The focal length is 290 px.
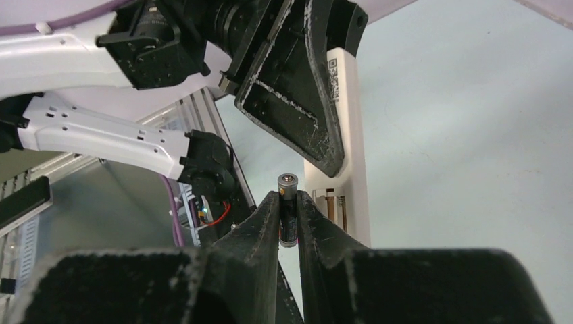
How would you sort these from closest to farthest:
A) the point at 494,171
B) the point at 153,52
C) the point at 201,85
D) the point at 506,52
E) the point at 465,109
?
the point at 153,52
the point at 494,171
the point at 465,109
the point at 506,52
the point at 201,85

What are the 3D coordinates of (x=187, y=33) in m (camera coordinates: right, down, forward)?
(-0.089, -0.115, 0.255)

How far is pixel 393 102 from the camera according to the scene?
581 mm

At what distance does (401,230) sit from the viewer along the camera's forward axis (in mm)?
456

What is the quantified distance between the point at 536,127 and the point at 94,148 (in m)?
0.691

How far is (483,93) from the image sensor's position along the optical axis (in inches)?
21.34

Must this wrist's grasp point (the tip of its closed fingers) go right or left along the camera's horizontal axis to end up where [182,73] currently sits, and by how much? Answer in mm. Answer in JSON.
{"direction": "left", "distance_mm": 99}

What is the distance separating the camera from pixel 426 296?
3.1 cm

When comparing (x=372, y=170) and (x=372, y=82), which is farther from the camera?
(x=372, y=82)

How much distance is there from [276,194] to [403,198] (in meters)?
0.398

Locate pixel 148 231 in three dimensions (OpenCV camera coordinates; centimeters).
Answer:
(-27.5, 13.4, 56.8)

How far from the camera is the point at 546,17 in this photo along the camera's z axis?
594mm

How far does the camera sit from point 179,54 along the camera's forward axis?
0.254 meters

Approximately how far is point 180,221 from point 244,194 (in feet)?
0.450

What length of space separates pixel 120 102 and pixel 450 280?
31.22 inches

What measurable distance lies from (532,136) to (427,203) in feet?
0.700

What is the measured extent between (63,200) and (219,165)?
1.540 feet

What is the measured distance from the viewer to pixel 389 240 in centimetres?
45.2

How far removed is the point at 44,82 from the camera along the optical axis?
0.290m

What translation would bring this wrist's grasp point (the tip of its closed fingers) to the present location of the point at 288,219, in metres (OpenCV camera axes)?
(0.000, 0.010, -0.007)

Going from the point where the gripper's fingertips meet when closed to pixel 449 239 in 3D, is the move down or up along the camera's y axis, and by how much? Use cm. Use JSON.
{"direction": "down", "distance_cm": 9.7}

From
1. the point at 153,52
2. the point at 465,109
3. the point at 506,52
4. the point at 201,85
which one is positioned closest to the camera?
the point at 153,52

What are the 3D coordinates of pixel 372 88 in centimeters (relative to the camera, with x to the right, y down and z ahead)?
(17.7, -15.9, 61.2)

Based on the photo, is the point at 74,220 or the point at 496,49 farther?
the point at 74,220

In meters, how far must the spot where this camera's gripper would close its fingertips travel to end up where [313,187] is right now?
0.039

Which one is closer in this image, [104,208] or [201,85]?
[104,208]

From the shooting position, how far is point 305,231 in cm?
9.4
